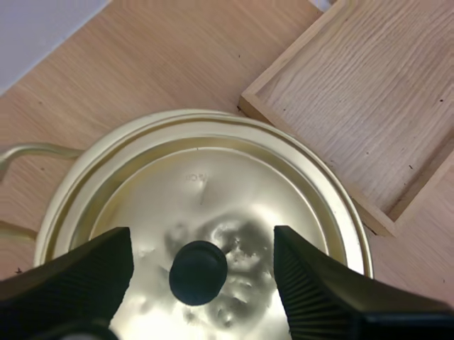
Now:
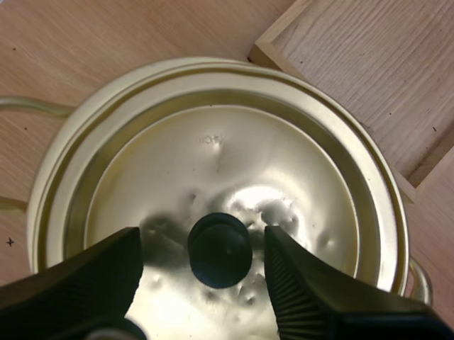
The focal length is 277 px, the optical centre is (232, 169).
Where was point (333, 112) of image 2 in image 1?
[302, 153]
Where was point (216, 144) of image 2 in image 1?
[201, 181]
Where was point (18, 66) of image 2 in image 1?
[41, 117]
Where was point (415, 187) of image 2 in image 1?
[394, 221]
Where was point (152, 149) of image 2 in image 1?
[146, 185]
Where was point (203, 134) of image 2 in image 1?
[189, 173]
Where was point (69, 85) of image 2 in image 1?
[82, 131]
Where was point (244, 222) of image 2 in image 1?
[222, 249]
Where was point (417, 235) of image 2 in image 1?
[404, 269]
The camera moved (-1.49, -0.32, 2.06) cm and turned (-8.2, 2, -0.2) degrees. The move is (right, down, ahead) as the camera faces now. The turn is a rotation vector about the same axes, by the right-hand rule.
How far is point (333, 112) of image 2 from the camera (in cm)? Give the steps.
In image 1: (302, 153)
Lens distortion: small
With the camera's turn undone = (302, 153) rotated by (8.2, -2, 0.2) degrees = (293, 113)
Parallax in x = 293 - 333 = -40 px
Pixels from centre = 293 - 232 = 61 px
Depth = (focal length * move right - pixels from centre * move ahead) / parallax = (277 * (-1.49) - 61 * 2.06) / (-40) = (-412.73 - 125.66) / (-40) = -538.39 / (-40) = 13.5 cm
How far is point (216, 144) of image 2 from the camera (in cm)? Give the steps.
In image 1: (201, 181)
Lens distortion: small
With the camera's turn undone = (201, 181) rotated by (8.2, -2, 0.2) degrees = (191, 141)
Parallax in x = 191 - 216 = -25 px
Pixels from centre = 191 - 232 = -41 px
Depth = (focal length * move right - pixels from centre * move ahead) / parallax = (277 * (-1.49) - (-41) * 2.06) / (-25) = (-412.73 - (-84.46)) / (-25) = -328.27 / (-25) = 13.1 cm
